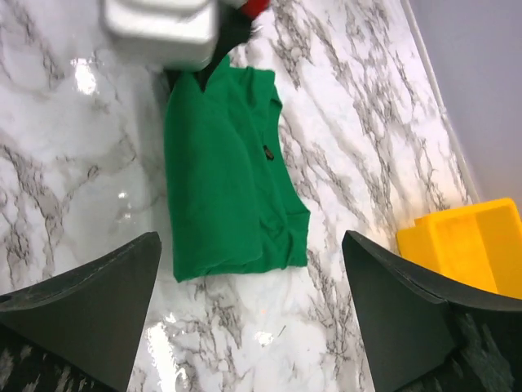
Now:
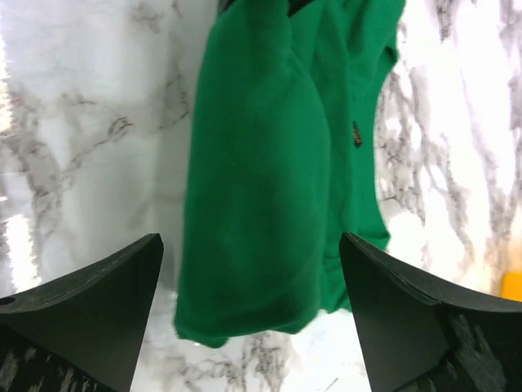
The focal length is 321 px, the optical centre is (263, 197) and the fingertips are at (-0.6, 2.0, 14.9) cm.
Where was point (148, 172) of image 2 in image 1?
[116, 196]
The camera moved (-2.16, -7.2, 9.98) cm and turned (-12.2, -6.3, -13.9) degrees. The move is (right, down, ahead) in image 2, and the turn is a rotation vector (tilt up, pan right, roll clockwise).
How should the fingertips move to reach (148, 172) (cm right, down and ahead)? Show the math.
Match in image 1: (116, 196)
Lens distortion: small
Without the rotation = (116, 196) rotated by (12.2, 6.3, 13.9) degrees = (165, 97)
Parallax in y = 97 − 172 = -75 px
Pixels from centre = 97 − 197 = -100 px
Depth = (focal length × move down − pixels from centre × move ahead) / parallax = (321 × (-7.2) − (-100) × 9.98) / (-75) = (-2311.2 − (-998)) / (-75) = -1313.2 / (-75) = 17.5 cm
Right of the camera = (x − centre x) × depth / focal length = (148 − 263) × 17.5 / 321 = -6.3 cm
Down from the camera = (y − centre y) × depth / focal length = (172 − 197) × 17.5 / 321 = -1.4 cm
Offset = (right, down, depth) − fingertips = (-6.3, -1.4, 17.5) − (-0.6, 2.0, 14.9) = (-5.7, -3.4, 2.6) cm
Is that point where the fingertips would close? no
